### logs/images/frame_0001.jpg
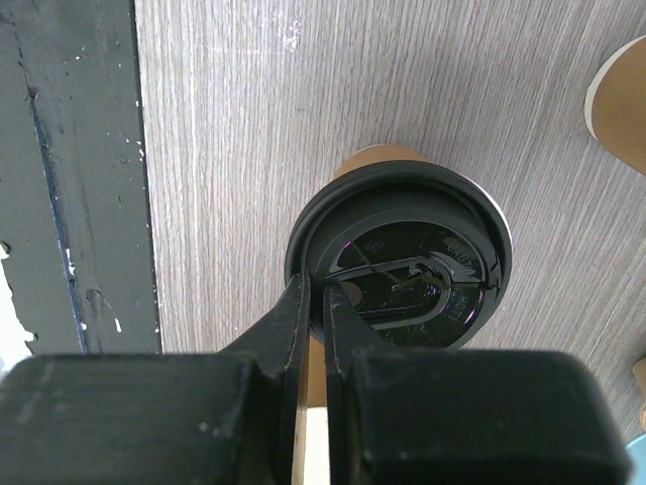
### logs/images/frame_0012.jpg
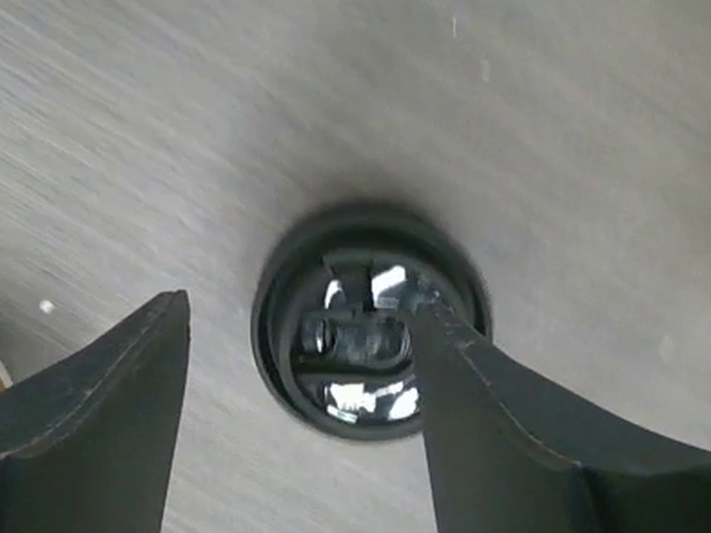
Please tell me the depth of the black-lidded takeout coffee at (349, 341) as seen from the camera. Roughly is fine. 24 cm
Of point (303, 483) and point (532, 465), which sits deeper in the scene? point (303, 483)
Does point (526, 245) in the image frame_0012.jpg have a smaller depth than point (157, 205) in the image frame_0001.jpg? no
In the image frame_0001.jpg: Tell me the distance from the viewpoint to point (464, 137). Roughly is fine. 23 cm
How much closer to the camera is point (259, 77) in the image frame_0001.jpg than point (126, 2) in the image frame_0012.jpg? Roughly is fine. 5 cm
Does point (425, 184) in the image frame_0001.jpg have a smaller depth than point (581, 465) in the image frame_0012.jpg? no
